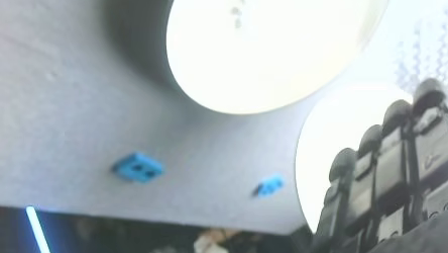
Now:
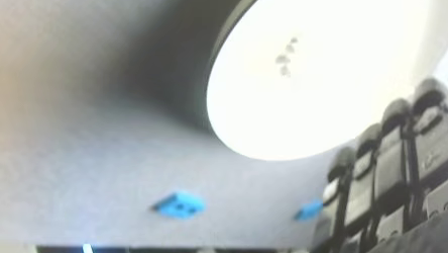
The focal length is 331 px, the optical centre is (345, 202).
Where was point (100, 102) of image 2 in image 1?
[63, 44]
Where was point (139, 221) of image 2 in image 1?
[97, 183]
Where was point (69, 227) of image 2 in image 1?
[26, 184]
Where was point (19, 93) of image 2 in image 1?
out of view
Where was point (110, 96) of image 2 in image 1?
[73, 38]
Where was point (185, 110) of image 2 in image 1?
[145, 60]
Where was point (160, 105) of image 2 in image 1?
[121, 52]
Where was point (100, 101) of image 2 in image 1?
[63, 43]
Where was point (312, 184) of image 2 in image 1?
[270, 154]
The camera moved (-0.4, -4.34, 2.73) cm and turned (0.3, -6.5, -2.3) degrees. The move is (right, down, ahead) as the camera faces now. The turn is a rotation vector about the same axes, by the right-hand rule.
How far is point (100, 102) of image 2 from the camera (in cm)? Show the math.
Same point in image 1: (63, 44)
Lens distortion: too large to triangulate
Estimated depth ~ 18.5 cm
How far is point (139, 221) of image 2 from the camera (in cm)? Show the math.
Same point in image 1: (97, 183)
Lens distortion: small
With the camera's turn undone = (97, 183) rotated by (-0.3, 6.5, 2.3) degrees = (152, 178)
Parallax in y = 178 - 221 = -43 px
Pixels from centre = 178 - 202 = -24 px
Depth = (focal length * move down - pixels from centre * move ahead) / parallax = (331 * (-4.34) - (-24) * 2.73) / (-43) = (-1436.54 - (-65.52)) / (-43) = -1371.02 / (-43) = 31.9 cm
